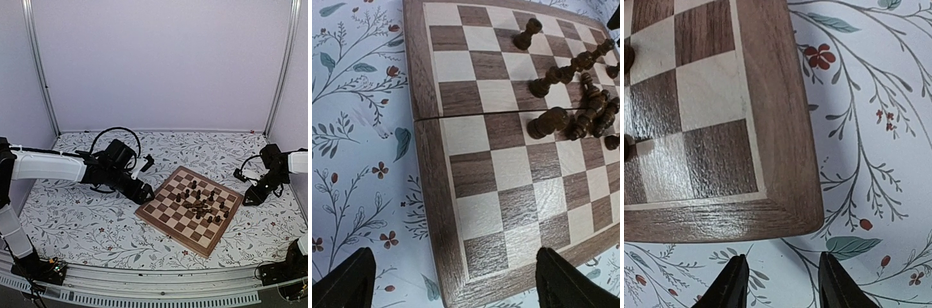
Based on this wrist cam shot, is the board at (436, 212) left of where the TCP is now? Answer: Yes
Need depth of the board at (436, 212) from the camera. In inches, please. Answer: 5.6
